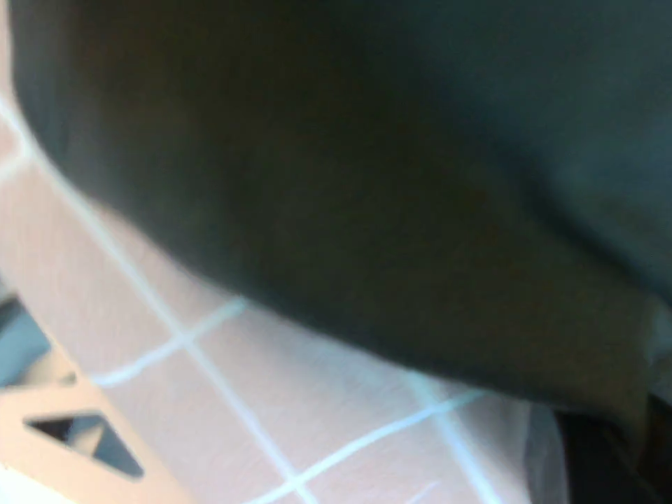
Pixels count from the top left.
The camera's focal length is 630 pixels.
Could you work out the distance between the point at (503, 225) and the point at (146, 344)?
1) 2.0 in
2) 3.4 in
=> 2
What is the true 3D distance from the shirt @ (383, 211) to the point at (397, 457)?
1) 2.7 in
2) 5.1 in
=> 1
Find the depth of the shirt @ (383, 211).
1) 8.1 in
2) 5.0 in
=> 2
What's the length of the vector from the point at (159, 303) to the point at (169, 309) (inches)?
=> 0.1 in
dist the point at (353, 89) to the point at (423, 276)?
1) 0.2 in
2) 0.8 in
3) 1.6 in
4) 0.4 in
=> 3
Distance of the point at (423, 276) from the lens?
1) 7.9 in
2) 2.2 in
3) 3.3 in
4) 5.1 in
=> 4
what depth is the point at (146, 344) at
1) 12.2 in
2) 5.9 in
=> 2
